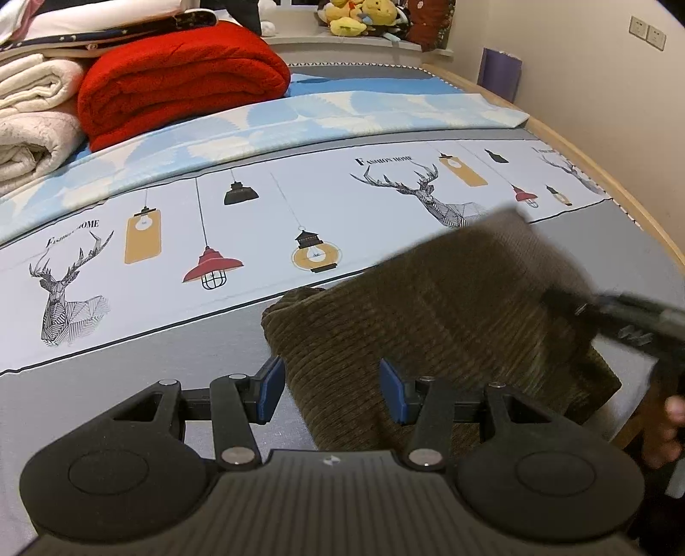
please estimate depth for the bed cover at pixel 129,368 28.1 centimeters or so.
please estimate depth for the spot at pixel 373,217 46.8 centimeters or so.
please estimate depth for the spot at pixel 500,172 61.6 centimeters or so.
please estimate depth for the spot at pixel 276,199 48.0 centimeters or so.
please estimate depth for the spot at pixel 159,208 45.2 centimeters or so.
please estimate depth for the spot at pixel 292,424 26.6 centimeters or so.
